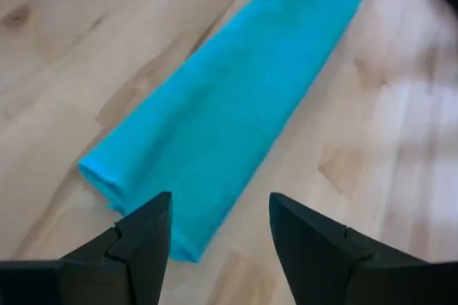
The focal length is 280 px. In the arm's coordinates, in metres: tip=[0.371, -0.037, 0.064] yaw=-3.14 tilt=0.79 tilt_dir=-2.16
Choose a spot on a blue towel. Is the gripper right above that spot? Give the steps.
Blue towel: at (188, 147)
Spot straight below the gripper: (178, 211)
Gap right in the image ≈ 0.005 m
Gap up in the image ≈ 0.035 m
Image right, in the arm's axes = (cos(yaw), sin(yaw)) = (cos(-3.14), sin(-3.14)) = (-1.000, -0.002)
Image up, in the arm's axes = (-sin(yaw), cos(yaw)) = (0.002, -1.000)
Move = gap right × image right + gap up × image up = 0.005 × (-1.000, -0.002) + 0.035 × (0.002, -1.000) = (-0.005, -0.035) m
Target = tip + move = (0.371, -0.037) + (-0.005, -0.035) = (0.366, -0.072) m
Length of the move = √((-0.005)² + (-0.035)²) = 0.035 m
Lined up (within 0.02 m)? 0.035 ≥ 0.02, so no
